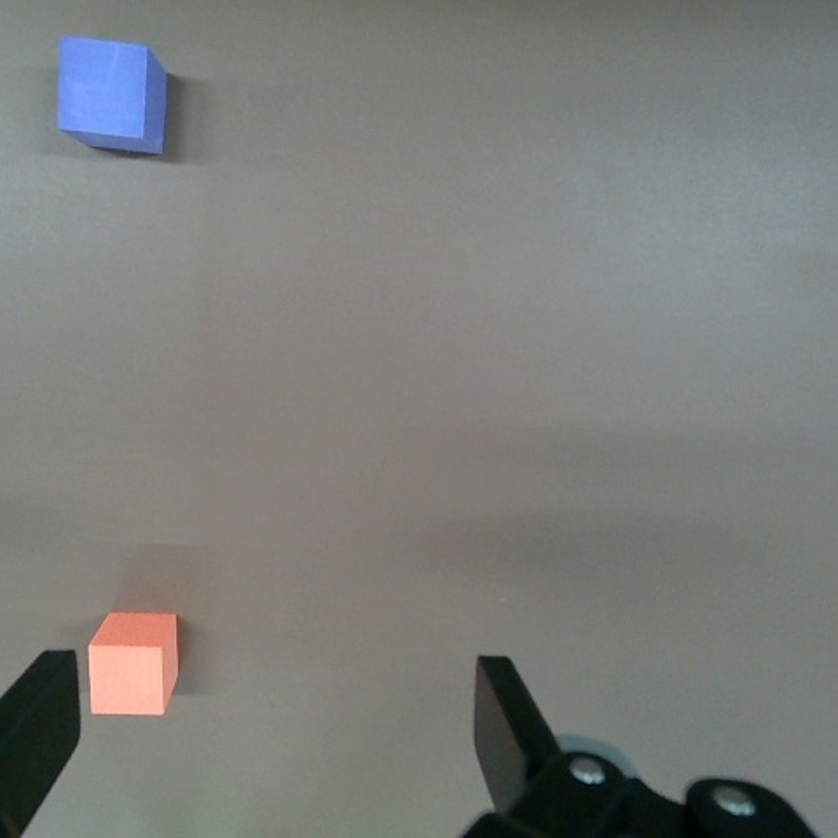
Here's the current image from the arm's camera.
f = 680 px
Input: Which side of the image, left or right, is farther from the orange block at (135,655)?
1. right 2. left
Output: 1
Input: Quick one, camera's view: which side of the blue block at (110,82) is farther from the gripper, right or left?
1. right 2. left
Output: 2
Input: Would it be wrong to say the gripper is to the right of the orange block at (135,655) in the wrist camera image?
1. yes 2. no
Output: 2
